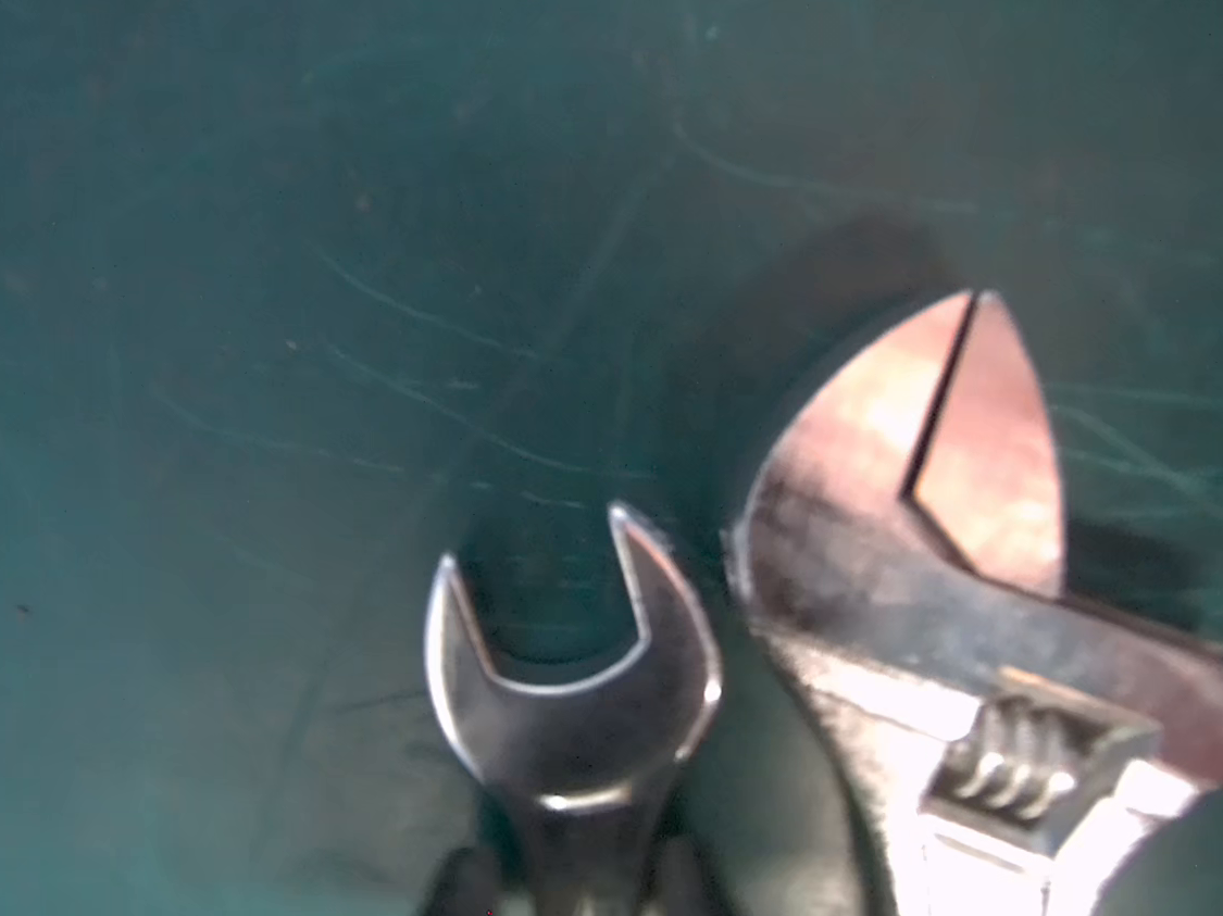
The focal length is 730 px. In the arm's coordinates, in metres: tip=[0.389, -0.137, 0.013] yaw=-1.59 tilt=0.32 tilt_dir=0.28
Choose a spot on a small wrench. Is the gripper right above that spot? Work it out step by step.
Small wrench: at (578, 751)
Going straight down, the gripper lands at: (587, 828)
Error right in the image ~ 0.001 m
Error up in the image ~ 0.015 m
Image right, in the arm's axes = (cos(yaw), sin(yaw)) = (cos(-1.59), sin(-1.59)) = (-0.019, -1.000)
Image up, in the arm's axes = (-sin(yaw), cos(yaw)) = (1.000, -0.019)
Move = error right * image right + error up * image up = 0.001 * (-0.019, -1.000) + 0.015 * (1.000, -0.019) = (0.015, -0.001) m
Goal = tip + move = (0.389, -0.137) + (0.015, -0.001) = (0.404, -0.138) m
Length of the move = sqrt(0.015**2 + (-0.001)**2) = 0.015 m
Lined up (within 0.02 m)? 0.015 < 0.02, so yes
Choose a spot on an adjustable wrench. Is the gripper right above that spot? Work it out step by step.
Adjustable wrench: at (1027, 724)
Going straight down, the gripper lands at: (587, 828)
Error right in the image ~ 0.048 m
Error up in the image ~ 0.023 m
Image right, in the arm's axes = (cos(yaw), sin(yaw)) = (cos(-1.59), sin(-1.59)) = (-0.019, -1.000)
Image up, in the arm's axes = (-sin(yaw), cos(yaw)) = (1.000, -0.019)
Move = error right * image right + error up * image up = 0.048 * (-0.019, -1.000) + 0.023 * (1.000, -0.019) = (0.022, -0.048) m
Goal = tip + move = (0.389, -0.137) + (0.022, -0.048) = (0.411, -0.185) m
Length of the move = sqrt(0.022**2 + (-0.048)**2) = 0.053 m
Lined up (within 0.02 m)? 0.053 >= 0.02, so no
